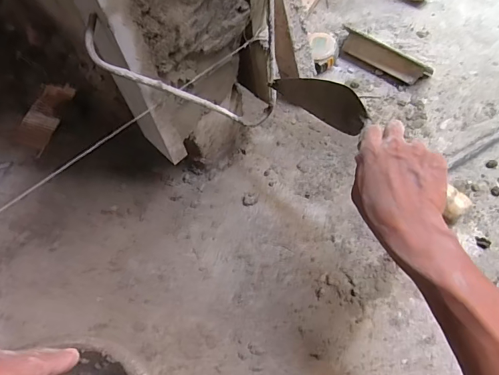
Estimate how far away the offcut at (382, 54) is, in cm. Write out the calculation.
Endpoints: (343, 28), (433, 73)
Physical span ≈ 19.6 cm
Apparent span = √((433 − 343)² + (73 − 28)²) = 101 px
Focal length ≈ 370 px
Distance = focal length × physical span / apparent span = 370 × 19.6 / 101 = 71.8 cm
